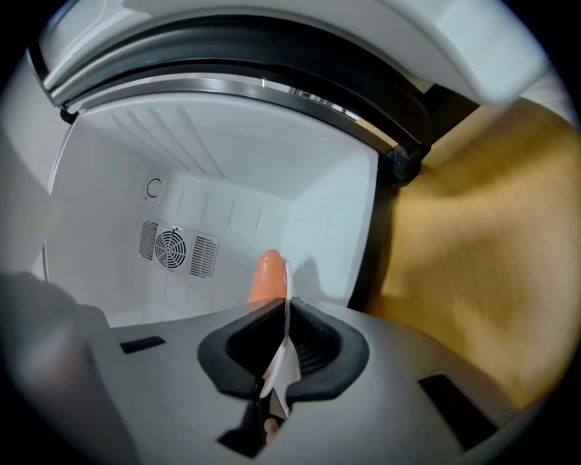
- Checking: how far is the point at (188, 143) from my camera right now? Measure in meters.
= 0.140
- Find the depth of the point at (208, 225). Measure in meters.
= 0.271
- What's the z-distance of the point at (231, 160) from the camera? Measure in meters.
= 0.174
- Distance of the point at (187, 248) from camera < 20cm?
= No.
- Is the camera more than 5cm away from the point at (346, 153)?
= Yes.
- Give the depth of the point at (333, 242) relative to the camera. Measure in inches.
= 4.9
